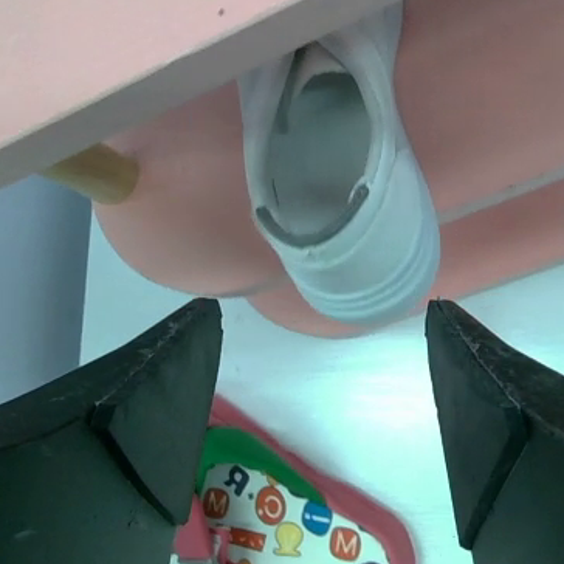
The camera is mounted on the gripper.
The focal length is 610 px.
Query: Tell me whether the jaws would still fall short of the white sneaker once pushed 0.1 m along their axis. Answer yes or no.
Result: no
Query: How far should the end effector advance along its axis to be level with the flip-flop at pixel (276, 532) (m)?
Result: 0.028 m
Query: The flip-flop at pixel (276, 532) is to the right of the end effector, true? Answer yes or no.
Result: no
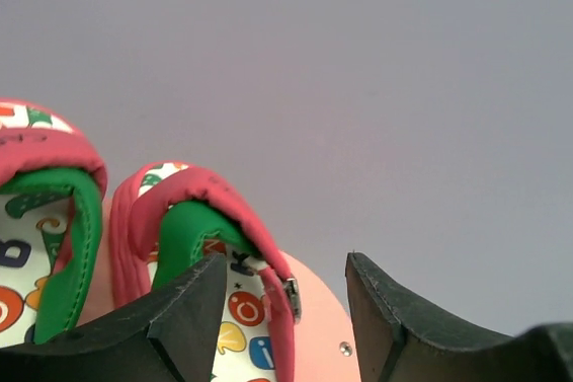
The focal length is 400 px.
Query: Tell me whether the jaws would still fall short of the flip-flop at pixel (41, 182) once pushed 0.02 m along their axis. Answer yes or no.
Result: yes
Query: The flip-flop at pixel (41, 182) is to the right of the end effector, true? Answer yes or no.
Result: no
